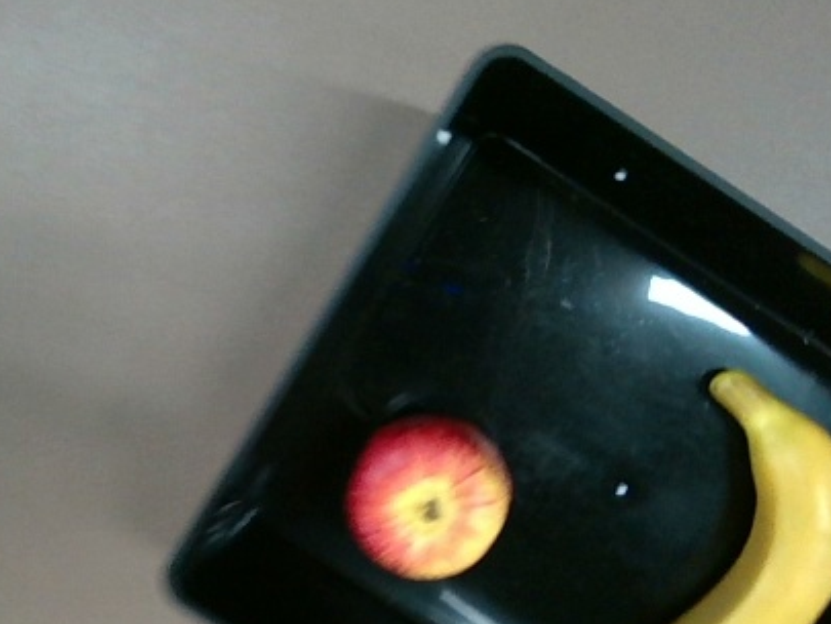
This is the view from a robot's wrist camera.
- Tell me the width of the apple located at column 431, row 479 in the real world. In meters, please. Leave out the unit.
= 0.066
- What is the depth value of the apple located at column 431, row 479 in meters? Leave out the unit.
= 0.331
